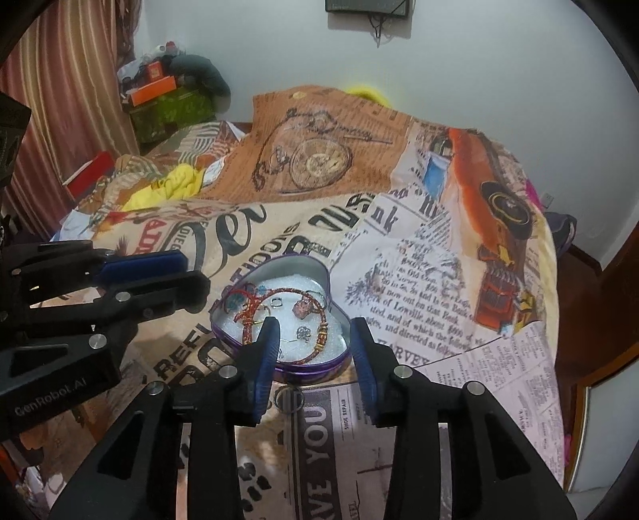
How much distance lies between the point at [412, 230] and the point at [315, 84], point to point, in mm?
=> Straight line: 1250 millimeters.
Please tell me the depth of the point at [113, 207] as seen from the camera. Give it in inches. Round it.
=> Roughly 23 inches.
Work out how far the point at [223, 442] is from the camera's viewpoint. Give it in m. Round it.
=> It's roughly 0.05 meters from the lens.
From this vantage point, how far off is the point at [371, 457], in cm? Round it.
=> 13 centimeters, roughly.
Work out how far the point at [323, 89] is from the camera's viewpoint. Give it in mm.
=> Approximately 570 millimeters.
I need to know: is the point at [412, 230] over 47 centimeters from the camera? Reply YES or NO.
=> NO.
